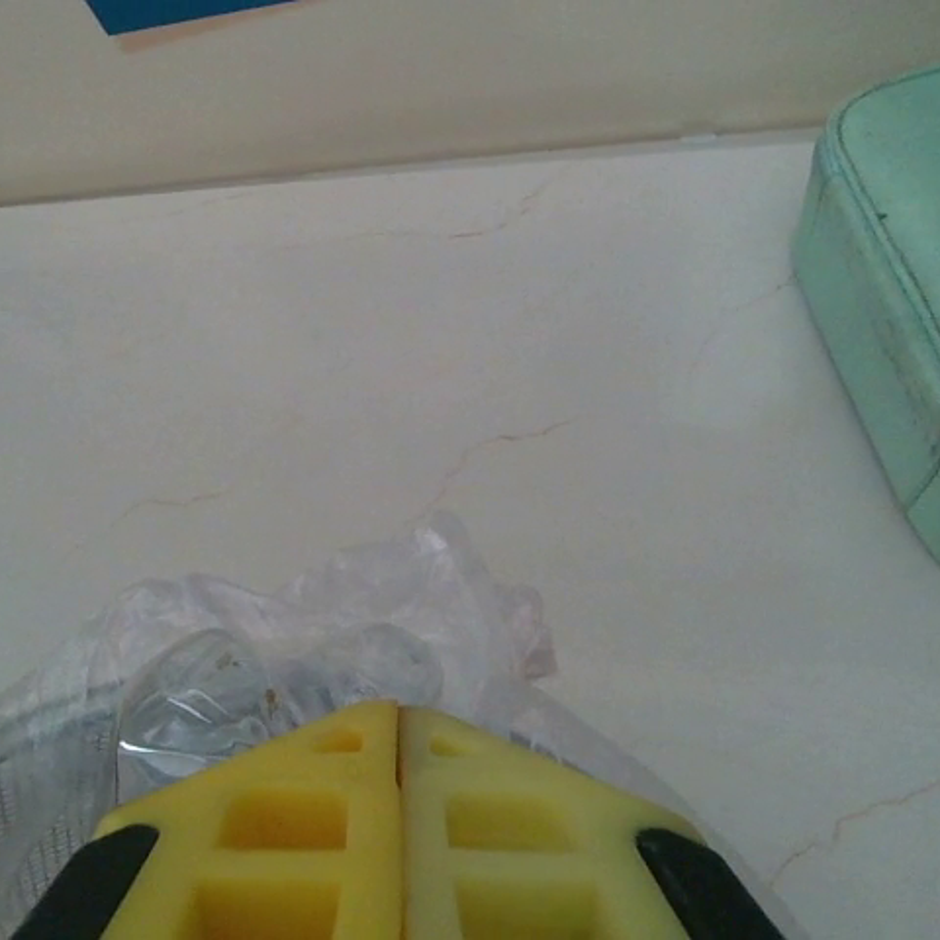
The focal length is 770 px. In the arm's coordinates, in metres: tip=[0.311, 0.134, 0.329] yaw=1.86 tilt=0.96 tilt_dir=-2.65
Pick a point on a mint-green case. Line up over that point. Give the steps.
Mint-green case: pixel (907, 239)
Spot straight below the gripper: (574, 825)
Gap right in the image ≈ 0.182 m
Gap up in the image ≈ 0.245 m
Image right, in the arm's axes = (cos(yaw), sin(yaw)) = (cos(1.86), sin(1.86)) = (-0.285, 0.958)
Image up, in the arm's axes = (-sin(yaw), cos(yaw)) = (-0.958, -0.285)
Move = gap right × image right + gap up × image up = 0.182 × (-0.285, 0.958) + 0.245 × (-0.958, -0.285) = (-0.287, 0.105) m
Goal = tip + move = (0.311, 0.134) + (-0.287, 0.105) = (0.024, 0.239) m
Distance to move = √((-0.287)² + 0.105²) = 0.306 m
Lined up to begin with (within 0.02 m)? 0.306 ≥ 0.02, so no
